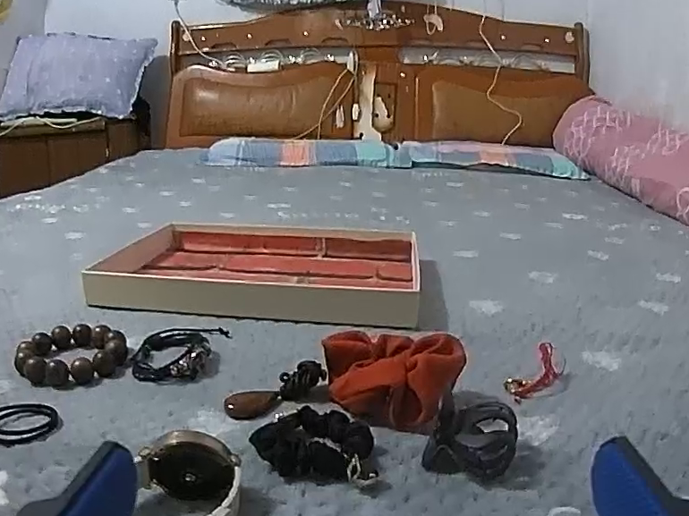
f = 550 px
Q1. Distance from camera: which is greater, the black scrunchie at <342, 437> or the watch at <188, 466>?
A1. That's the black scrunchie.

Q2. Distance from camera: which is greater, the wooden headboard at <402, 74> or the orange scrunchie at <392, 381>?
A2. That's the wooden headboard.

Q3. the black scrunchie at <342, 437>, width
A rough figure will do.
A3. Roughly 0.07 metres.

